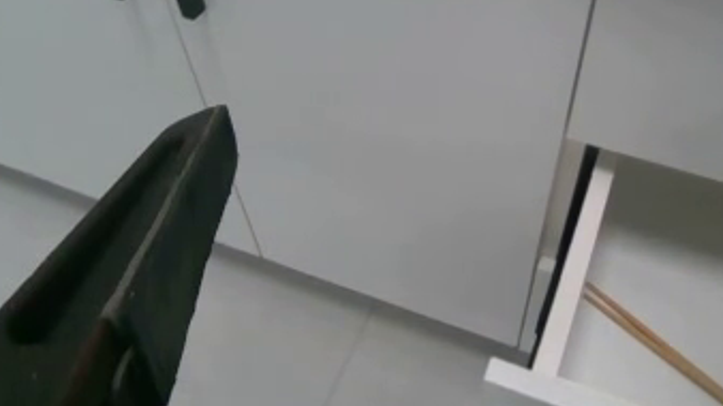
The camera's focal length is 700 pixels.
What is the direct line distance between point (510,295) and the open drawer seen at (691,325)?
about 8.9 inches
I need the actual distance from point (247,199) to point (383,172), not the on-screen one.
about 9.6 inches
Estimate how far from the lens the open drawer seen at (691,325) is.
about 26.3 inches
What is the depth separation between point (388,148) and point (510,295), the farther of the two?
about 5.1 inches
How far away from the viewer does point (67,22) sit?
about 30.1 inches
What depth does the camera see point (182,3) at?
about 24.6 inches
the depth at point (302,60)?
about 25.8 inches
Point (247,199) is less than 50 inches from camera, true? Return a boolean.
true
